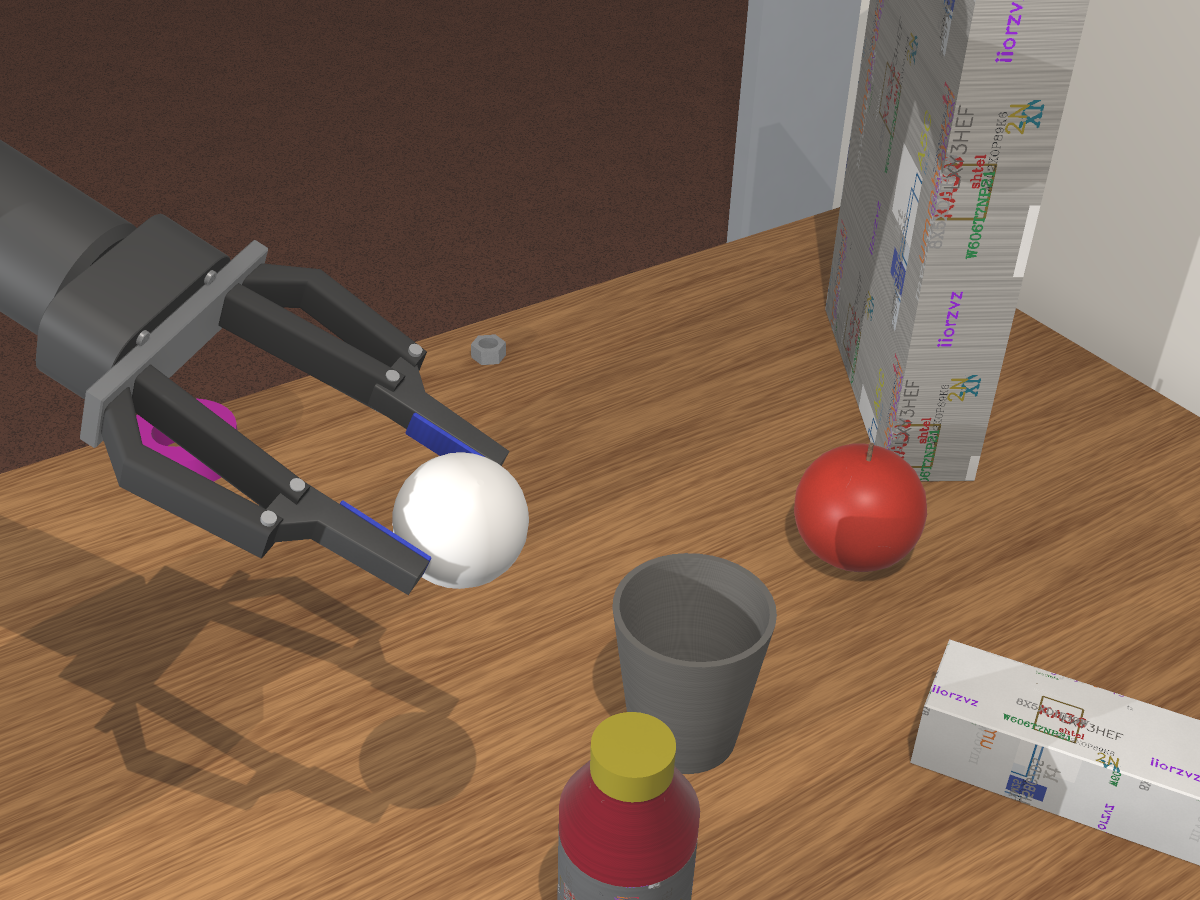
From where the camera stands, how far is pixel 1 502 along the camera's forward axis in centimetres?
76.4

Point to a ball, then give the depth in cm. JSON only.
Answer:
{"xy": [462, 518], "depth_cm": 41.9}

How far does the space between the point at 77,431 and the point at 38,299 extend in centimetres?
183.5

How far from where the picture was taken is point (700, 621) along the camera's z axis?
0.639 m

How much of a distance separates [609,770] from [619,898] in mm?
55

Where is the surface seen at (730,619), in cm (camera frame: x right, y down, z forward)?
(5.9, 7.7, 63.0)

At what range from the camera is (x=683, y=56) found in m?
3.427

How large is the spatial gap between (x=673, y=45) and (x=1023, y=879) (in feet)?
10.281

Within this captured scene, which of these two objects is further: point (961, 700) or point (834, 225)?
point (834, 225)

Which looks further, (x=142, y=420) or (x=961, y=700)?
(x=142, y=420)

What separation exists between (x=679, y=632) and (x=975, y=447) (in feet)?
0.793

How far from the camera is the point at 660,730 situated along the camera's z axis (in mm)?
495

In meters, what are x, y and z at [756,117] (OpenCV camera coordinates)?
(0.266, -0.565, 2.368)

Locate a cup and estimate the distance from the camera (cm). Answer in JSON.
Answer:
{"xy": [693, 628], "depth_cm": 64.2}

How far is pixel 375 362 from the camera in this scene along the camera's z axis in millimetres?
454

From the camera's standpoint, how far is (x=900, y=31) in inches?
29.70

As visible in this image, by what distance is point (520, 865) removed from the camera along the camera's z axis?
0.584m

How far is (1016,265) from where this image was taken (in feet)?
2.347

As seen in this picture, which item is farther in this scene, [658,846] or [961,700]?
[961,700]
